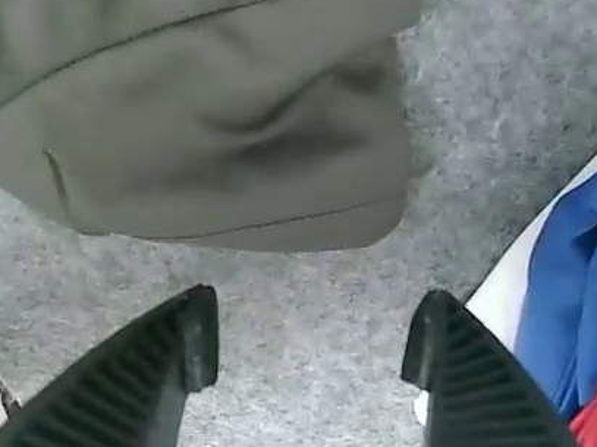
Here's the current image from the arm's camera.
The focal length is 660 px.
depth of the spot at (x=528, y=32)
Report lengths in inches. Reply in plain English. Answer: The camera is separated from the spot at (x=528, y=32) by 7.0 in.
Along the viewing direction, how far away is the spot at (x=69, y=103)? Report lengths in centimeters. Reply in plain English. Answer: The spot at (x=69, y=103) appears at a camera distance of 19.3 cm.
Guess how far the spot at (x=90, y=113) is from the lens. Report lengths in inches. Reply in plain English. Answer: The depth of the spot at (x=90, y=113) is 7.6 in.
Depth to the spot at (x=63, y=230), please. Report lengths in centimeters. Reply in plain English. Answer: Seen from the camera, the spot at (x=63, y=230) lies at a depth of 21.4 cm.
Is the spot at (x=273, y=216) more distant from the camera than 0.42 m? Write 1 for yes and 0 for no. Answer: 0
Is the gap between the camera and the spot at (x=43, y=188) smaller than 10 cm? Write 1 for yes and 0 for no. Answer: 0
